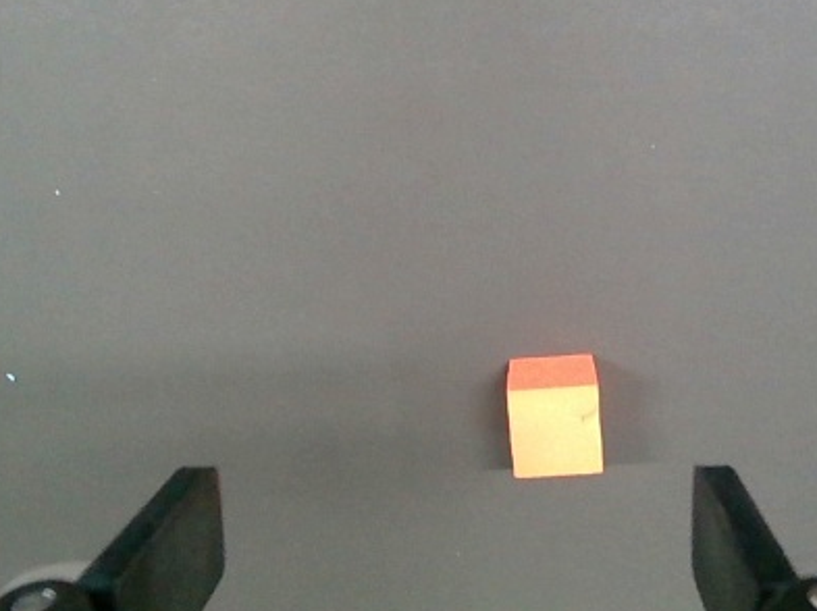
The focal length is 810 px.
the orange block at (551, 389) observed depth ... 53.5 centimeters
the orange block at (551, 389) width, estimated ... 5.8 centimeters
